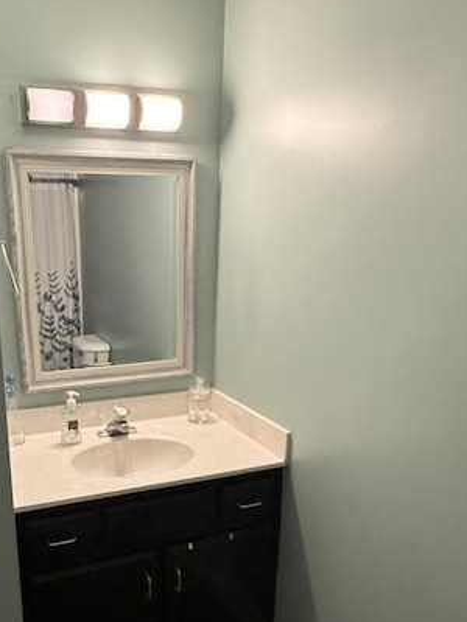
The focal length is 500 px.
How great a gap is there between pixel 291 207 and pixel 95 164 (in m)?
0.72

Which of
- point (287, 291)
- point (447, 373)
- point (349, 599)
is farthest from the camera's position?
point (287, 291)

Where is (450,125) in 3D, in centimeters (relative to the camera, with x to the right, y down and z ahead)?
(44, -37, 123)

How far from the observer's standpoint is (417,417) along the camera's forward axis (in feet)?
4.23

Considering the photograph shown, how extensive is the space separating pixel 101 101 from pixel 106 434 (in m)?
1.18

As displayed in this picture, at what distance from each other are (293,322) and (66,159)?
979 mm

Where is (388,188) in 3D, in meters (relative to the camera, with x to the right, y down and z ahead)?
(0.36, -0.28, 1.38)

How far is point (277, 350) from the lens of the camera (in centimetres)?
179

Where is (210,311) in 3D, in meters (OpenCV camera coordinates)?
(-0.11, 0.02, 2.17)

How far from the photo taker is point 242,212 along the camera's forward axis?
198 centimetres

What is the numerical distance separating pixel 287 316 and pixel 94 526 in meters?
0.92

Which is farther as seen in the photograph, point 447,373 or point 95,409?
point 95,409

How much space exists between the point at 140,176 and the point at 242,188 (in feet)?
1.26

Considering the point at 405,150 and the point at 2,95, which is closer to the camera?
the point at 405,150

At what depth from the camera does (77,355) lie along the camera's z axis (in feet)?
6.19

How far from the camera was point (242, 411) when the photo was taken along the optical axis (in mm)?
1971

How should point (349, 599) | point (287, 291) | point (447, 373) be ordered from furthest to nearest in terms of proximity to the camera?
1. point (287, 291)
2. point (349, 599)
3. point (447, 373)

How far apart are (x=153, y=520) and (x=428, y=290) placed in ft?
3.31

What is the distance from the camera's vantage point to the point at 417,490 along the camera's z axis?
1.28 metres

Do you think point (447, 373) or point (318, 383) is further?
point (318, 383)

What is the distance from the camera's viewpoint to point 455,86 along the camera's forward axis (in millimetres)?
1229

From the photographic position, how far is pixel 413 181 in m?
1.32

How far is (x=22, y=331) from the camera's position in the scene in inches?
69.2
